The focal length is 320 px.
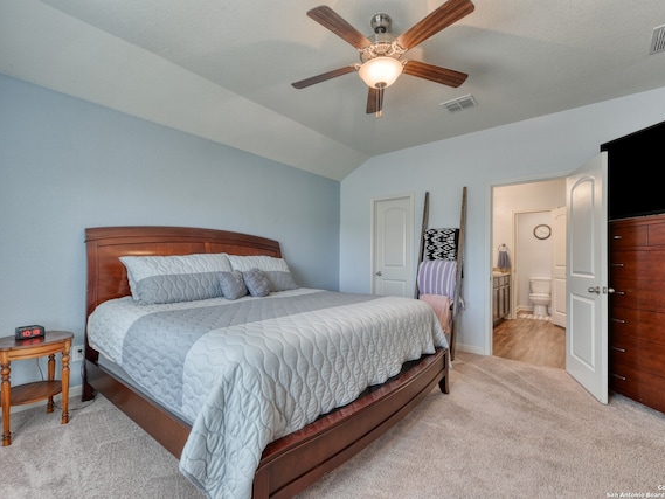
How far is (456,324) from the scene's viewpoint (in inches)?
149

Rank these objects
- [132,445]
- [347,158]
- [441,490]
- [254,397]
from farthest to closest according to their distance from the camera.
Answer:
[347,158] > [132,445] > [441,490] > [254,397]

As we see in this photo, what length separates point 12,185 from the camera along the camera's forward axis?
2.23 meters

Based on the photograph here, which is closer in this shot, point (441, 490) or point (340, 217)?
point (441, 490)

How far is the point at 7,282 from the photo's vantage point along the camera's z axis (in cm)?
221

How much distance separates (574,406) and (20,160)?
4.40 m

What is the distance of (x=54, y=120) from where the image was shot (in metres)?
2.40

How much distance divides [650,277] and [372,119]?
271 centimetres

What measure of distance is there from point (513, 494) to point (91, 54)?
3.66 meters

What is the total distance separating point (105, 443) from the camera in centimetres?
190

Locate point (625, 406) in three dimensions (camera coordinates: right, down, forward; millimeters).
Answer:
(2205, 1177, 2406)

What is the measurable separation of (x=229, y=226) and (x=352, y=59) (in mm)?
2100

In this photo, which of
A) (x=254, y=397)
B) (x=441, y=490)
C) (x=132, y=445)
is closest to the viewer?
(x=254, y=397)

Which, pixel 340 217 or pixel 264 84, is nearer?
pixel 264 84

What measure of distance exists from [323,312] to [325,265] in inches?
109

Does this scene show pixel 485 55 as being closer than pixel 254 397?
No

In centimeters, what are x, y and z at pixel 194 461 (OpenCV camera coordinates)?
(-51, 78, 119)

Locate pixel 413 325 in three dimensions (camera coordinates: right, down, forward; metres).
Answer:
(0.58, 0.54, 2.29)

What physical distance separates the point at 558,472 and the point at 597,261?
5.43 feet

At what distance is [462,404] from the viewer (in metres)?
2.41

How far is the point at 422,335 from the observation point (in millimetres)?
2380

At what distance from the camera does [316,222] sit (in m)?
4.64

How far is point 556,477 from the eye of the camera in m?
1.63
